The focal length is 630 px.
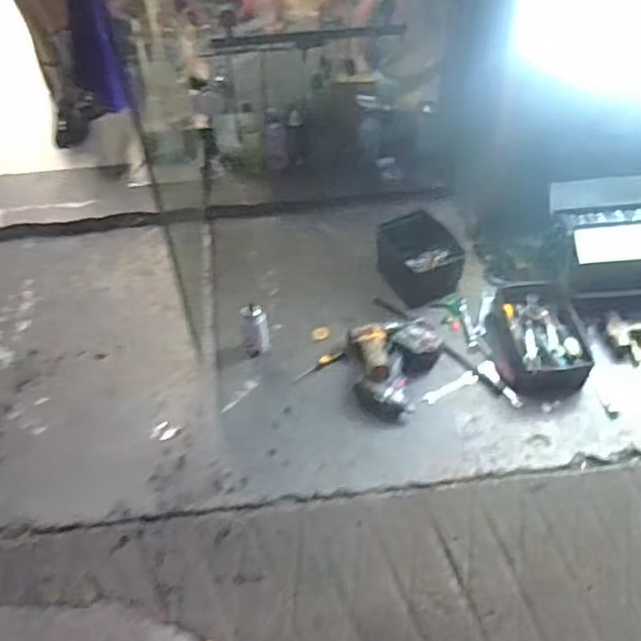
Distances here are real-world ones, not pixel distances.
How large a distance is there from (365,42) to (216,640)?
182.9cm

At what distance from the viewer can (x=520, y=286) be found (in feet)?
5.674

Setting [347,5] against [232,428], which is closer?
[232,428]

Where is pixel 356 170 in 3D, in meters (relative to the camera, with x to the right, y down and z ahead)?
(0.116, -0.488, 2.102)

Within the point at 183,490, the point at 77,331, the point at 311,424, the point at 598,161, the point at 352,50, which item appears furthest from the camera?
the point at 352,50

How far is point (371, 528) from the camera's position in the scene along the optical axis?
4.492ft

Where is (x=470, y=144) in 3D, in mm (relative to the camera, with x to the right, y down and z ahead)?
(483, -563, 2068)

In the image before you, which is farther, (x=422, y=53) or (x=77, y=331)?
(x=422, y=53)

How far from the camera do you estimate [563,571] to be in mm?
1355

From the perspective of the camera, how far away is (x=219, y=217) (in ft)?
6.545

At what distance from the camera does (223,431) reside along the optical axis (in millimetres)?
1509

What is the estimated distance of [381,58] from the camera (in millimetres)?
2131

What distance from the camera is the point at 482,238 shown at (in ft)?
6.484

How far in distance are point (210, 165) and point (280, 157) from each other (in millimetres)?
242

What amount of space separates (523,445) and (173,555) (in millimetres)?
834

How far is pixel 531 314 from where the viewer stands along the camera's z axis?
1.675m

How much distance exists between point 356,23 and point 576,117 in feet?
2.499

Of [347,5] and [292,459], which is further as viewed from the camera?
[347,5]

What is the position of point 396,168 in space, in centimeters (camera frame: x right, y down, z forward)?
(25.2, -50.0, 212.8)

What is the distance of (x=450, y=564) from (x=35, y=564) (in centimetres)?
90.2

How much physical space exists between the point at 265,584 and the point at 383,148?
150.2 cm

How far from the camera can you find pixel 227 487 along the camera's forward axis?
139.4cm

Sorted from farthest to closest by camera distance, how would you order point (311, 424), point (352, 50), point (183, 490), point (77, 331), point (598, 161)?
point (352, 50)
point (598, 161)
point (77, 331)
point (311, 424)
point (183, 490)
